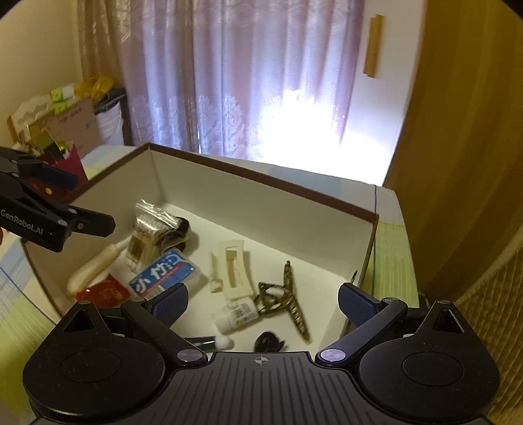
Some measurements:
To move the red packet seen at <108, 294> off the picture by the shortest route, should it be slid left or right?
Left.

In a swap of the small white bottle seen at <240, 312> and the red packet seen at <108, 294>, is the red packet seen at <108, 294>'s trip across the image toward the right or left?
Right.

